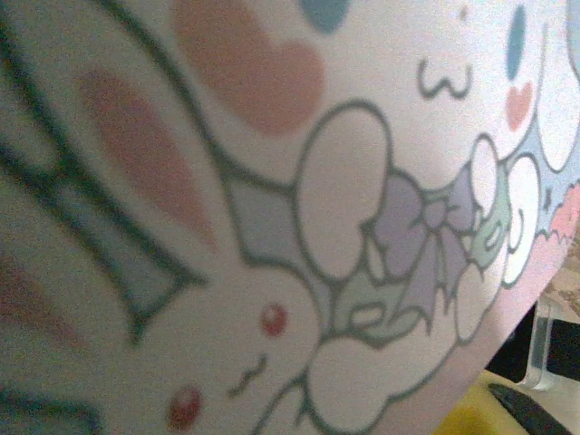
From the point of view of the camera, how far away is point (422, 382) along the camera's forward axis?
0.190ft

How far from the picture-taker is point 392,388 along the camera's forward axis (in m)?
0.06

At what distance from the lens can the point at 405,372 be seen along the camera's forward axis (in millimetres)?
56
